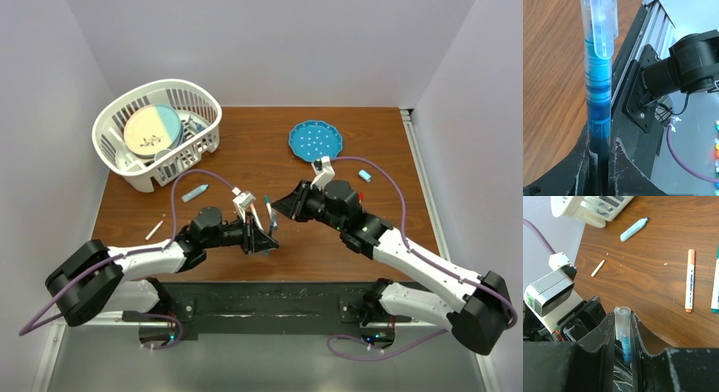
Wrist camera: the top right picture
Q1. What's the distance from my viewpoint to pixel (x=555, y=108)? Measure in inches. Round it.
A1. Roughly 12 in

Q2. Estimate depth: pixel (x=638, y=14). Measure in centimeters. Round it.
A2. Roughly 56 cm

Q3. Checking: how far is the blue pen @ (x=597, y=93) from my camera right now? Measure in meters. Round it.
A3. Roughly 0.09 m

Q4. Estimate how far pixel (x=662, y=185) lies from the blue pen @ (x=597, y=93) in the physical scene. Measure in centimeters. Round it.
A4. Roughly 36 cm

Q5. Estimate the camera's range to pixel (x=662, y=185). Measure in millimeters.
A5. Roughly 412 mm

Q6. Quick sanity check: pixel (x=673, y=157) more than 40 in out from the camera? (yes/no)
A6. No

